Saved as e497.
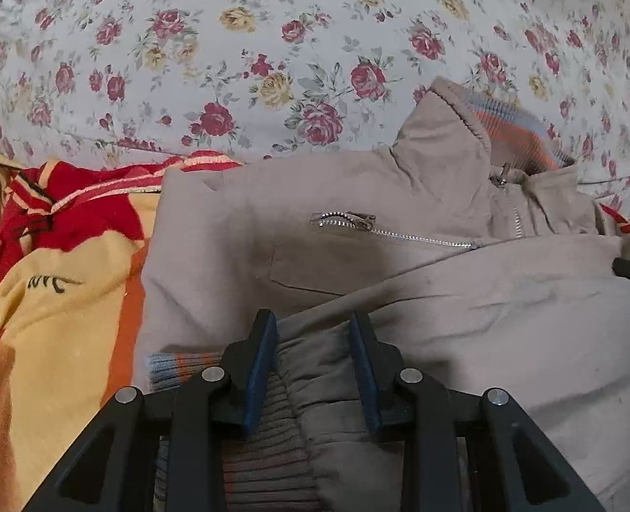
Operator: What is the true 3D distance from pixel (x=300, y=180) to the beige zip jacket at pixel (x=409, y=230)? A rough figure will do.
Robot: 7 centimeters
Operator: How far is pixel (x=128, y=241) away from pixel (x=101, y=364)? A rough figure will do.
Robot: 8 centimeters
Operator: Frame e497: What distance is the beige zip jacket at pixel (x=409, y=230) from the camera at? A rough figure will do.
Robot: 16 centimeters
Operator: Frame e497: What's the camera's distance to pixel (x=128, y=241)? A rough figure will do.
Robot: 16 centimeters
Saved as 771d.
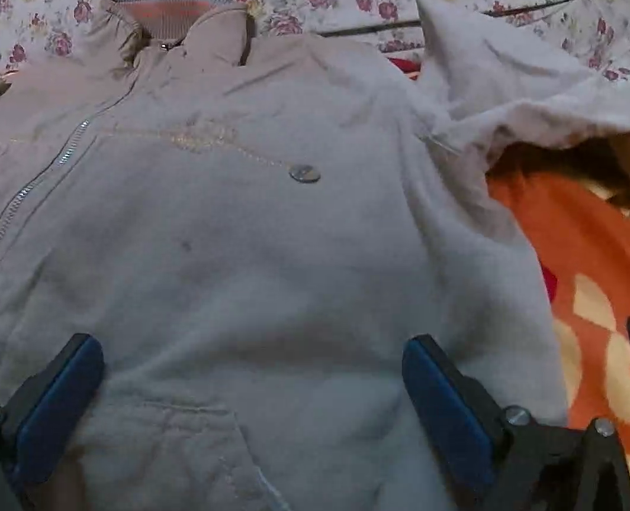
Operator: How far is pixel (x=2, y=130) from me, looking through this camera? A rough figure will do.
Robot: 20 centimeters
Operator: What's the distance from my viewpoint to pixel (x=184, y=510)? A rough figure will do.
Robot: 8 centimeters
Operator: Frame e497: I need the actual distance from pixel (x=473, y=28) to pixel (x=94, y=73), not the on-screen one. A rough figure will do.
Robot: 32 centimeters
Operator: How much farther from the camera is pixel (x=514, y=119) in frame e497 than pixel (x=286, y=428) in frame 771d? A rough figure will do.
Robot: 8 centimeters
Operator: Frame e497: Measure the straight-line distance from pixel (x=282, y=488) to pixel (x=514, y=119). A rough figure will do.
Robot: 27 centimeters
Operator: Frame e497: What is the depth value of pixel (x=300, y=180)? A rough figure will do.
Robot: 17 centimeters
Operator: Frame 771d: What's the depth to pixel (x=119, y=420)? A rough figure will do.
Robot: 9 centimeters
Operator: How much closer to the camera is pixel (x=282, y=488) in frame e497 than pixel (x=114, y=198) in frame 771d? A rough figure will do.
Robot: 7 centimeters
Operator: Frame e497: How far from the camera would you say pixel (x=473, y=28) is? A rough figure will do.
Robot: 16 centimeters
